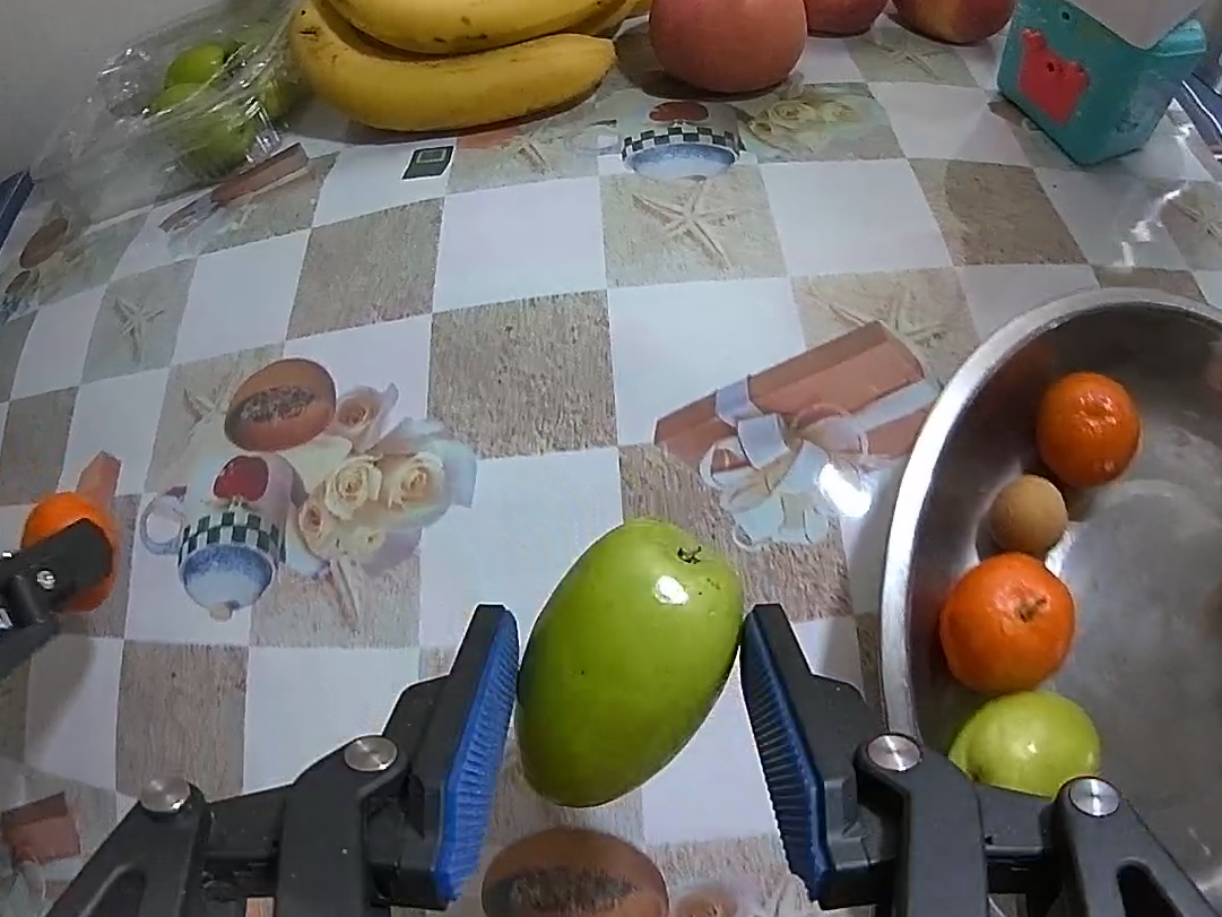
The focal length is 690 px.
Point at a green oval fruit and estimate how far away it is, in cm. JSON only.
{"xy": [634, 640], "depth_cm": 11.0}
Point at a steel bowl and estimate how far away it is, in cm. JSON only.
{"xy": [1193, 386], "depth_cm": 19.5}
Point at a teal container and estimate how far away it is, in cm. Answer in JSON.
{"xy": [1092, 89], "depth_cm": 22.4}
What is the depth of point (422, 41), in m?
0.268
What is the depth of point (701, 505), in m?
0.212
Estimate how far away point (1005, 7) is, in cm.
27.5
